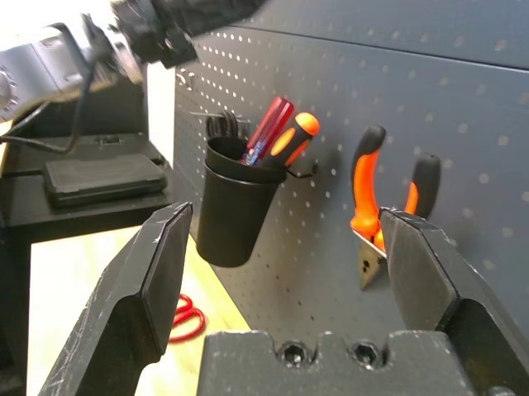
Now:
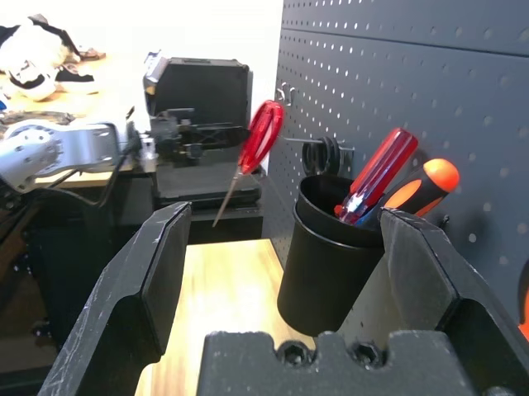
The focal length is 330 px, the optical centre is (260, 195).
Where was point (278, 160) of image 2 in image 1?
[183, 143]
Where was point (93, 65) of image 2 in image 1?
out of view
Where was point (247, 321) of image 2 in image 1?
hidden
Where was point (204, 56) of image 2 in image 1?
hidden
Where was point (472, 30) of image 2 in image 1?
[321, 24]
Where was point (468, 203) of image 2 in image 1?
[329, 147]
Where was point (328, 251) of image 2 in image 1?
[234, 189]
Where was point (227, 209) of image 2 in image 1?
[135, 200]
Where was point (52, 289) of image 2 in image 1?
out of view
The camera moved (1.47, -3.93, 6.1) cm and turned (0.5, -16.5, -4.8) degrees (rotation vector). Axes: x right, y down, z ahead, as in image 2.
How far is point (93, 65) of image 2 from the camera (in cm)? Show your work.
In image 1: out of view, so can't triangulate
Depth by eye ≈ 173.6 cm
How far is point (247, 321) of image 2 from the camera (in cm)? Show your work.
In image 1: hidden, so can't triangulate
Depth by eye ≈ 51.9 cm
